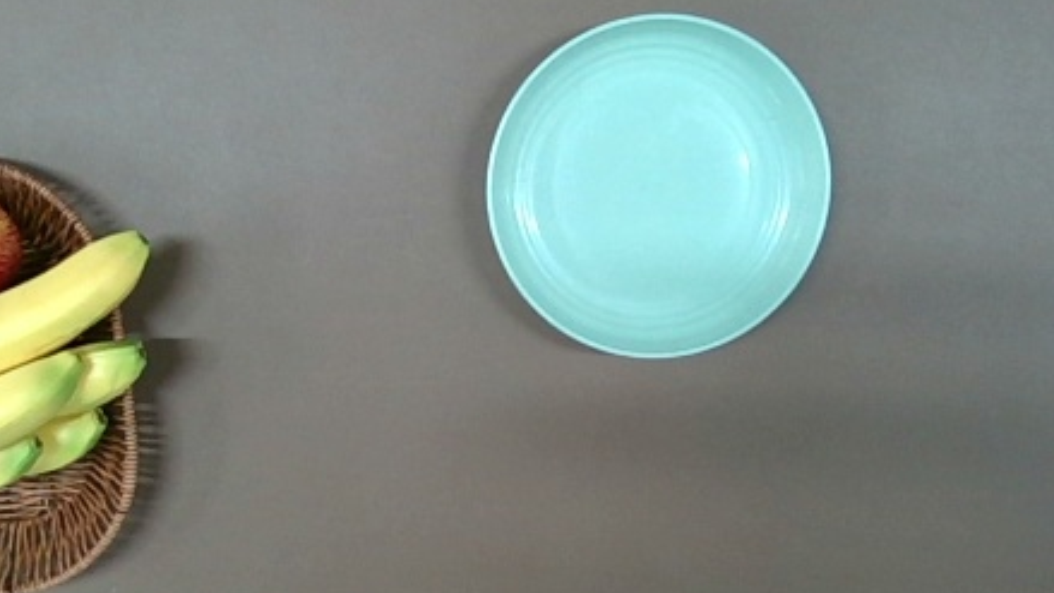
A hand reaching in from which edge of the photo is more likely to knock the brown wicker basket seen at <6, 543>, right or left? left
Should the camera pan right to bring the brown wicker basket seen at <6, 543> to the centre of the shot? no
